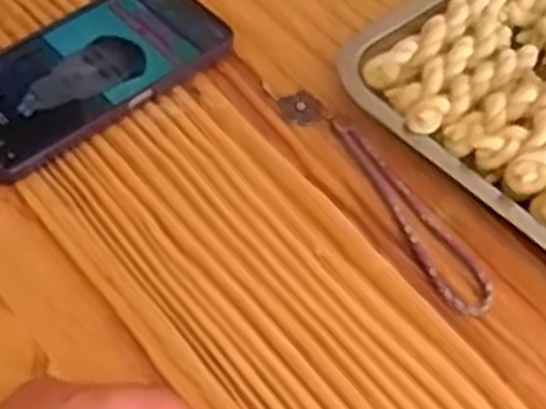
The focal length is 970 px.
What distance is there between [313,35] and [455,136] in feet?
0.35

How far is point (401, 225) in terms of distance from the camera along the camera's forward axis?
486mm

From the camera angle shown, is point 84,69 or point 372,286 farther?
point 84,69

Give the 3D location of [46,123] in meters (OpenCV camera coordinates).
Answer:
(-0.117, -0.042, 0.495)

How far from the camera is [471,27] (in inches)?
21.13

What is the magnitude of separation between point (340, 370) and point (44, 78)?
0.22 metres

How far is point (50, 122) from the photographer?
49.6 centimetres

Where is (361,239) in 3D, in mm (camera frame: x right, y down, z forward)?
(43, 17, 480)

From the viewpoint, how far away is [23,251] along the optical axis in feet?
1.50

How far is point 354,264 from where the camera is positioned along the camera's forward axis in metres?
0.47

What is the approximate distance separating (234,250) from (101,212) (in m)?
0.07

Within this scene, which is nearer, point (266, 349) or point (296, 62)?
point (266, 349)

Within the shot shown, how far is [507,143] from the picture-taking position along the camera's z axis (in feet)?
1.62

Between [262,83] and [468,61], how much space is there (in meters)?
0.11

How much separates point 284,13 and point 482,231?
0.17m

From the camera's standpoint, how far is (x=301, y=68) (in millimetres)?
538

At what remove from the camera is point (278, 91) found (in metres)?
0.53

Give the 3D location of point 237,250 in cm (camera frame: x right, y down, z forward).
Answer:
(-1.8, 2.2, 47.0)

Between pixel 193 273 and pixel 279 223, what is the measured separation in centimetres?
5.2

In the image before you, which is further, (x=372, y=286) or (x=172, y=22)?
(x=172, y=22)

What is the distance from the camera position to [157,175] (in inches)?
19.31
